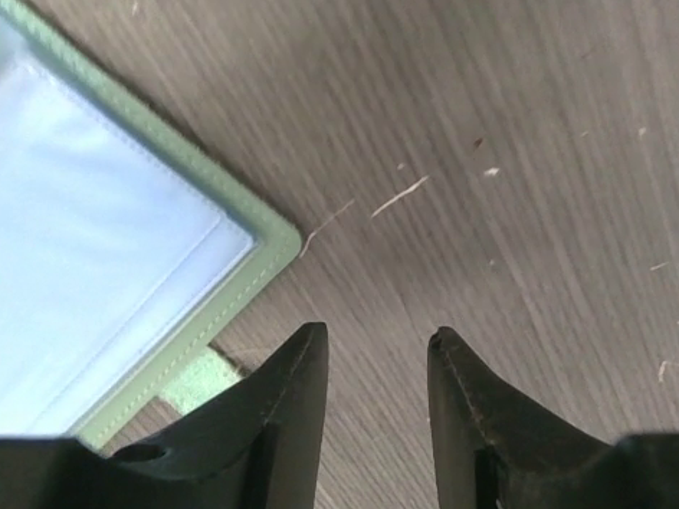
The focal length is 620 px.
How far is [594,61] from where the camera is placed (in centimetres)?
14.9

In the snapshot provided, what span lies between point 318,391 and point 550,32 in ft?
0.325

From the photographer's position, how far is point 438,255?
0.552 ft

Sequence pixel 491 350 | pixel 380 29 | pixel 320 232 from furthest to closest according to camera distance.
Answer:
pixel 491 350 → pixel 320 232 → pixel 380 29

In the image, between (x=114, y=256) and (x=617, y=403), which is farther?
(x=617, y=403)

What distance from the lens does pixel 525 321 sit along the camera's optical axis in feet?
0.595

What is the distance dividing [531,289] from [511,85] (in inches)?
2.35

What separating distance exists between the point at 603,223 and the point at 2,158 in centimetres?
15.0

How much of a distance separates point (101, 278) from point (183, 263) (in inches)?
0.76

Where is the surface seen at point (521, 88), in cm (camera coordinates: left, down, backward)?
(-4.5, -4.1, -15.0)

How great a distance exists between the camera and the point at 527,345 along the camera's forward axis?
0.185 metres

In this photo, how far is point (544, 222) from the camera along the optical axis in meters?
0.167

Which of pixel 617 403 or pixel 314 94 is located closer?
pixel 314 94

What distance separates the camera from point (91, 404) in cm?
17.0

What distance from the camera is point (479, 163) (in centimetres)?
15.8

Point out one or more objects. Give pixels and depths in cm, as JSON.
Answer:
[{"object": "opened card holder", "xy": [58, 266], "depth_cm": 15.0}, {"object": "counter", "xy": [675, 121], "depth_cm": 15.8}]

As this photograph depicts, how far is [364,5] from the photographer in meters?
0.138

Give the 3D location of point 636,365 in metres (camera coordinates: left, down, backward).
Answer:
(-0.096, 0.036, -0.194)
